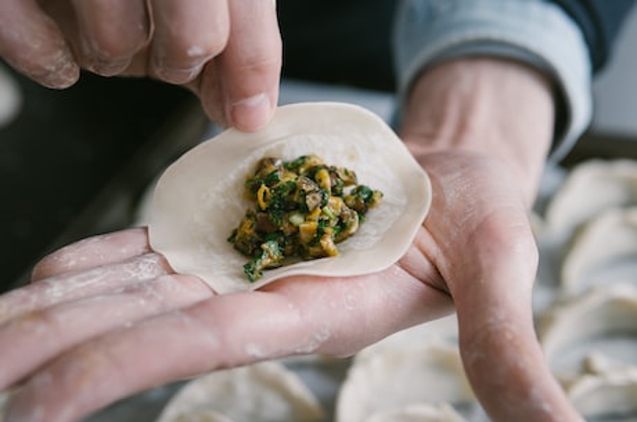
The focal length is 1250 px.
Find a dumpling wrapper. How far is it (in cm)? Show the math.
Pixel: (287, 136)
Opposite edges: (151, 219), (423, 172)
Apparent size = √((423 - 151)² + (219 - 172)²) = 276 px
True size ≈ 9.2 cm
Depth = focal length · true size / apparent size = 1250 · 9.2 / 276 = 41.7 cm
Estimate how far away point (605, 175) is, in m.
0.566
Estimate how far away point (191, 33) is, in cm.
35.6
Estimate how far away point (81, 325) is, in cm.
33.0
